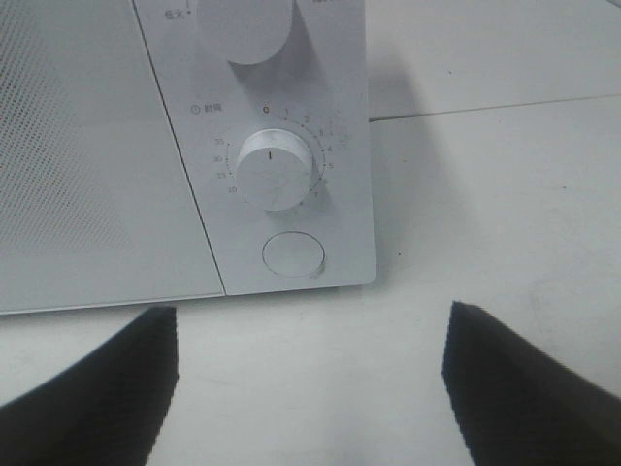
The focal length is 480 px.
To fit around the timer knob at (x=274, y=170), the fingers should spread 0.037 m.
